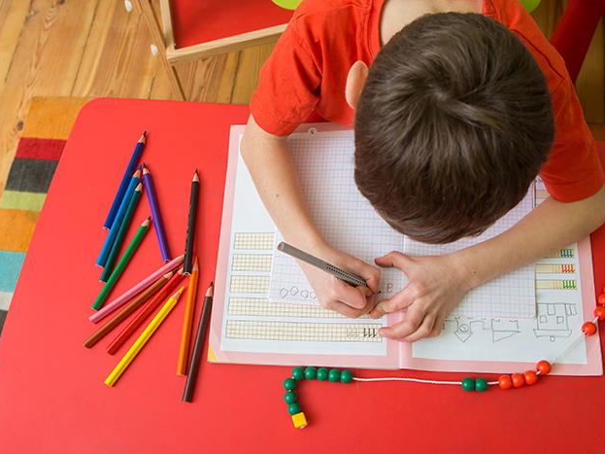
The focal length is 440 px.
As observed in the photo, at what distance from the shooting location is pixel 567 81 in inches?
22.4

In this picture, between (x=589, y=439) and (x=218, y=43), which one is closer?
(x=589, y=439)

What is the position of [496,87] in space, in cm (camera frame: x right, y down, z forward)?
(17, -12, 38)

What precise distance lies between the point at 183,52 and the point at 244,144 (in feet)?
1.62

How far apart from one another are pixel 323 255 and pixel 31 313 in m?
0.47

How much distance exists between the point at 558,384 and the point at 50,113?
5.56ft

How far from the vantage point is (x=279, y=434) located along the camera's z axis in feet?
2.05

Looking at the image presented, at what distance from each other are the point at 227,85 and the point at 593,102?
4.13 ft

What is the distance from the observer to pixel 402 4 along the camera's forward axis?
582mm

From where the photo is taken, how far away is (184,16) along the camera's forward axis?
1131 millimetres

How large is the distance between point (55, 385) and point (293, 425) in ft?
1.18

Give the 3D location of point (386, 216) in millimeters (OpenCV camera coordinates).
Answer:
(92, -12, 483)

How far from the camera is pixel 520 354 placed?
2.05 ft

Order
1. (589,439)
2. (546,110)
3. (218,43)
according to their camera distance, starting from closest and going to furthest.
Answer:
(546,110)
(589,439)
(218,43)

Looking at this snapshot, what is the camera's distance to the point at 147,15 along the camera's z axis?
104cm

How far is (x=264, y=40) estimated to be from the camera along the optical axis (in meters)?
1.11

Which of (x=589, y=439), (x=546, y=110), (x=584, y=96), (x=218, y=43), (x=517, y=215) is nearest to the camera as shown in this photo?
(x=546, y=110)

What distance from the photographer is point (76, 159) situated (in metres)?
0.79

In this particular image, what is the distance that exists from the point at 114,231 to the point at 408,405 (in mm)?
531

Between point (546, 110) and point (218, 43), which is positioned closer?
point (546, 110)

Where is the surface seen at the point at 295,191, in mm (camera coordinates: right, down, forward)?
(-10, -57, 701)

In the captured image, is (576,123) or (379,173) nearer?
(379,173)

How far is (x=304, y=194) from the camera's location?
726mm
